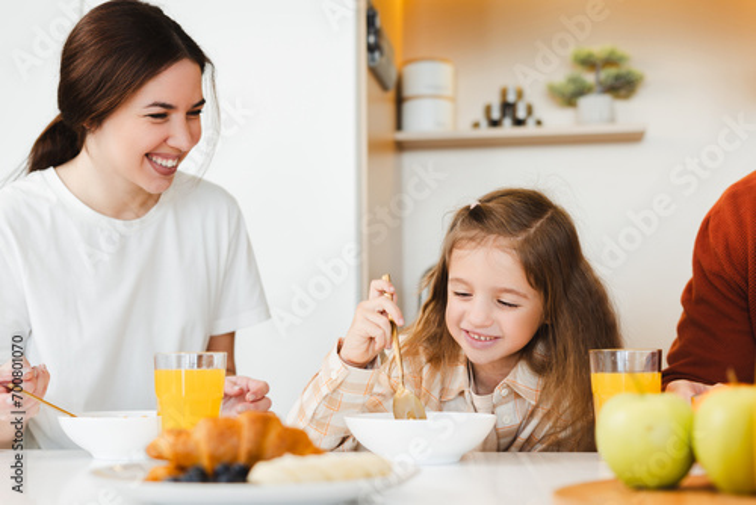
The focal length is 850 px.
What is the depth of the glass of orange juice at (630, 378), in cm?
110.6
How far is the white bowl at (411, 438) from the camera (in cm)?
99.0
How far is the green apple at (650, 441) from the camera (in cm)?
72.5
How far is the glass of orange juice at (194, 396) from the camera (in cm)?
113.5
